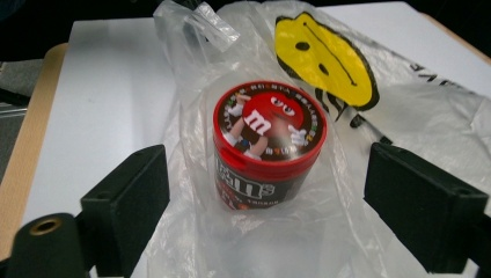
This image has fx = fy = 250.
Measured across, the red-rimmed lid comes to 6.1 cm.
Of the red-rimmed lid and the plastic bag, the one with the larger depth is the plastic bag.
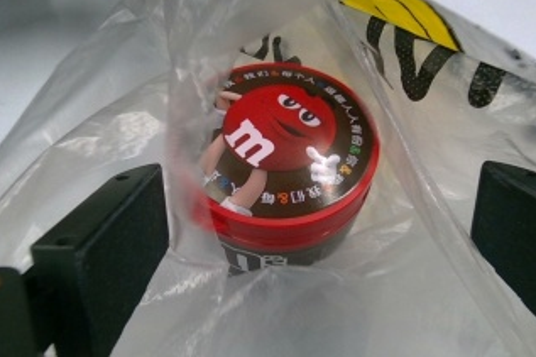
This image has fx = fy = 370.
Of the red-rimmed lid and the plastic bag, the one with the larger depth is the plastic bag.
